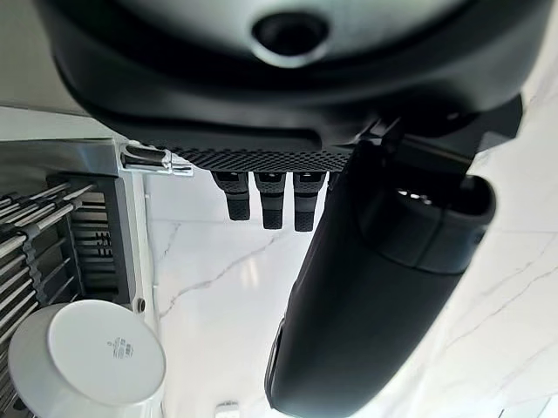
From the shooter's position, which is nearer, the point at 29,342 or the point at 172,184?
the point at 29,342

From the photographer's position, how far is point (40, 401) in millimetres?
243

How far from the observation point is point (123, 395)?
11.57 inches

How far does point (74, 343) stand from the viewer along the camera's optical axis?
0.28 m

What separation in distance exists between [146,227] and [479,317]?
2.849 ft

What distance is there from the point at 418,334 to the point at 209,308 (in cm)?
70.1

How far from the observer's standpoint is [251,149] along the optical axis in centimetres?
7.5

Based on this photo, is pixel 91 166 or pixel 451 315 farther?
pixel 451 315

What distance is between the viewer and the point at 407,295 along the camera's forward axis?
0.211 feet

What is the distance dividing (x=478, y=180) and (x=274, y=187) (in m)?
0.12

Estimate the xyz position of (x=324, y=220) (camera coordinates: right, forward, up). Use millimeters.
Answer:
(9, 71, 0)

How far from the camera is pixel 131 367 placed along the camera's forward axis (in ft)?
1.03

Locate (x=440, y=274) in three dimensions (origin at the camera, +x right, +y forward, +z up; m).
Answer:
(0.035, 0.062, -0.012)

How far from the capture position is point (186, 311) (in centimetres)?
67.9

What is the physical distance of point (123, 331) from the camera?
1.110ft

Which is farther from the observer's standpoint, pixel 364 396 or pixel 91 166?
pixel 91 166

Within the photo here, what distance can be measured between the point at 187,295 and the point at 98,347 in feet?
1.21

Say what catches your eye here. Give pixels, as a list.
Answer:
- bowl (91,367)
